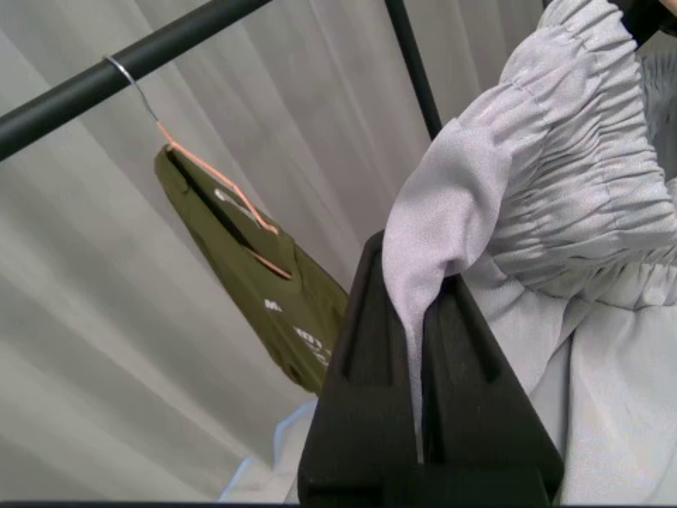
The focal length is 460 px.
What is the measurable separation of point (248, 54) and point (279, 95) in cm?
11.3

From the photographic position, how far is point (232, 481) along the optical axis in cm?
139.6

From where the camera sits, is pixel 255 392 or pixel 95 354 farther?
pixel 255 392

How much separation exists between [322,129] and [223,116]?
0.27 meters

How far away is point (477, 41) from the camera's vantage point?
141.1 centimetres

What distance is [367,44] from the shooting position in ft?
3.85

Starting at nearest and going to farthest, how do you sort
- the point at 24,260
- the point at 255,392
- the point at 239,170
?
1. the point at 24,260
2. the point at 239,170
3. the point at 255,392

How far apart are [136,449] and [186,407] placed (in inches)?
6.16

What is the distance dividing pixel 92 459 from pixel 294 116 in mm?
963

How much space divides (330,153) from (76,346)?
29.49 inches

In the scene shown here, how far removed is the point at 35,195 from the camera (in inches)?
34.25

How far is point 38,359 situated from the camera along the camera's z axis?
0.98 m

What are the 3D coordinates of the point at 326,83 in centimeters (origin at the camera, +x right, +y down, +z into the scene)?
(-2.8, -42.1, 114.3)

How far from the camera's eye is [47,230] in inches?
35.64

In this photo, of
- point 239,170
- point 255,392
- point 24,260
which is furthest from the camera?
point 255,392

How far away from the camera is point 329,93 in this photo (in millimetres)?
1156

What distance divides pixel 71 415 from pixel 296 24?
1.02 m

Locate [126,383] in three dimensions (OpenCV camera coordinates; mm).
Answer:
(-501, 306, 1111)

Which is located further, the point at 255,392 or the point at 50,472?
the point at 255,392

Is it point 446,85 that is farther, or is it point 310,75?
point 446,85

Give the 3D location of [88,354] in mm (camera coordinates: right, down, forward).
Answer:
(-549, 222, 1035)

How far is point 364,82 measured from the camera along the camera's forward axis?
121.0 centimetres

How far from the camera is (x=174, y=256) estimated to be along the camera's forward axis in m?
1.08
